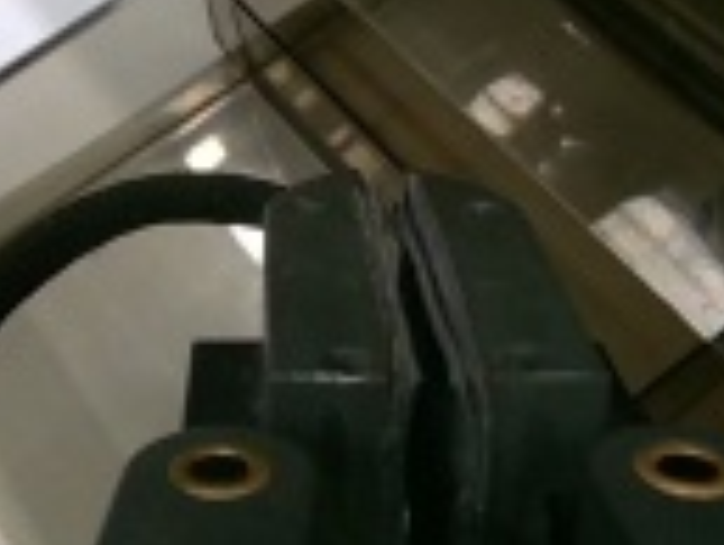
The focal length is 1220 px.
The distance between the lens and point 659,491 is 2.7 inches.
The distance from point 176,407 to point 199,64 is 1.8 inches.
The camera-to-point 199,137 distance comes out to 6.6 inches.
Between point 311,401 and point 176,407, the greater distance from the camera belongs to point 176,407.
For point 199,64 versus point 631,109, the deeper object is point 199,64.
